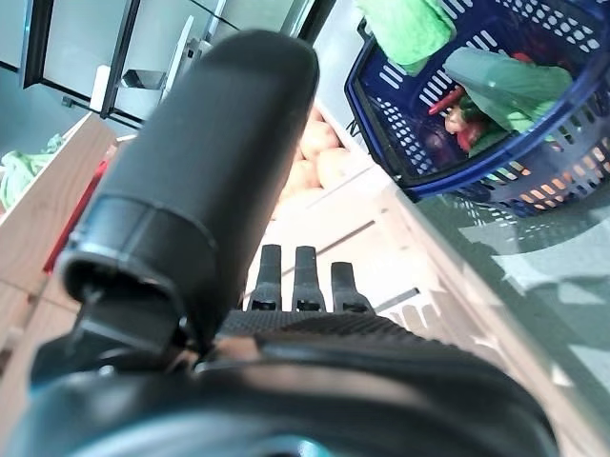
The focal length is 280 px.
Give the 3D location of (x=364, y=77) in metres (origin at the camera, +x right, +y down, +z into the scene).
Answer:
(0.197, -0.349, 0.659)

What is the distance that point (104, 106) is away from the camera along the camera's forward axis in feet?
6.195

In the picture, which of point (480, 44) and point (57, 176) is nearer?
point (57, 176)

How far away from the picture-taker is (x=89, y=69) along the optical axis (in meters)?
1.868

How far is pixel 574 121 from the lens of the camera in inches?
13.15

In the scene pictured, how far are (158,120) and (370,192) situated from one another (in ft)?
0.955

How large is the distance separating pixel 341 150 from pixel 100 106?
2.051 metres

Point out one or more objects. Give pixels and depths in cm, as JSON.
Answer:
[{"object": "basket", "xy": [534, 125], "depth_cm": 33.2}]

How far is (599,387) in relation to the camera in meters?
0.428

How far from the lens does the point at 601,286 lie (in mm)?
460

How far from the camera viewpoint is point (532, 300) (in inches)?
21.00

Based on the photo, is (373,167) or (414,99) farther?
(414,99)

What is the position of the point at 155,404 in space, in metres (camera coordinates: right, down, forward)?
(-0.020, 0.028, 0.046)

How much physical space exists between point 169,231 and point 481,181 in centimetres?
50.5

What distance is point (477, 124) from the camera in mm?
623

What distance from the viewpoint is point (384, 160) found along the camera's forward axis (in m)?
0.496

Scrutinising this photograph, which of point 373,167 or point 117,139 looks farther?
point 117,139

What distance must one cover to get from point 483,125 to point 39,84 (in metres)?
2.412
